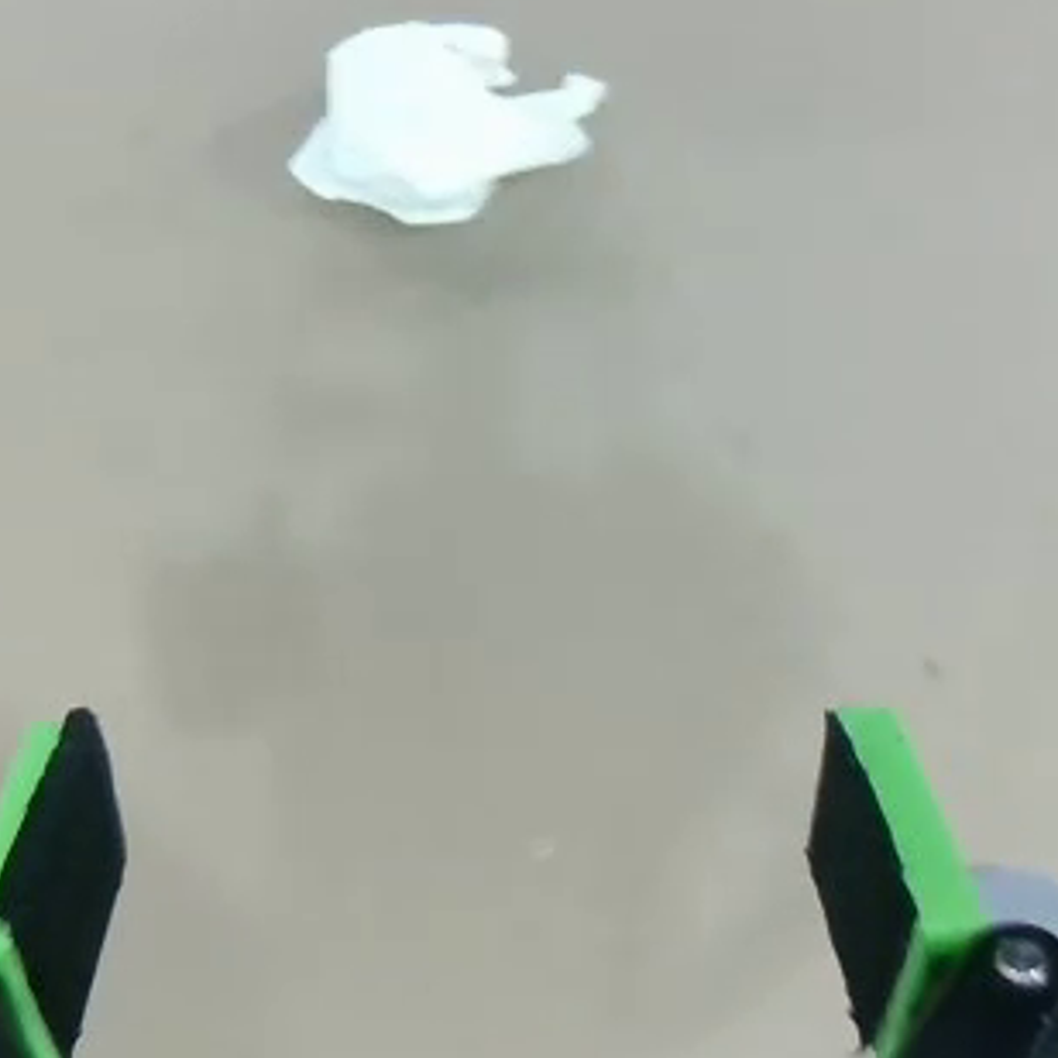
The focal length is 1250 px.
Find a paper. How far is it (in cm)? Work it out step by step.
Location: (420, 139)
Endpoints: (327, 89), (563, 161)
Span in the image = sqrt((563 - 327)^2 + (161 - 89)^2) = 247 px
Real span: about 6.2 cm
Depth = focal length * real span / span in the image = 1250 * 6.2 / 247 = 31.4 cm
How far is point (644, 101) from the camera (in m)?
0.316
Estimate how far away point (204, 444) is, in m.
0.309
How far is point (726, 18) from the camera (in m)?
0.317
